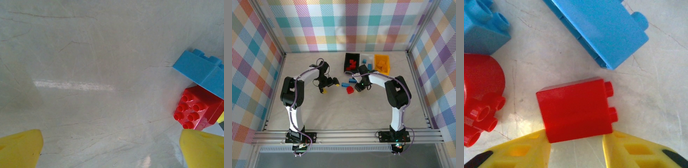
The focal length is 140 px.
Q: to get to the small red studded plastic brick @ (574, 109), which way does the gripper go and how far on each axis
No need to be exact. Don't use digits.
A: Left: zero centimetres / up: three centimetres / back: one centimetre
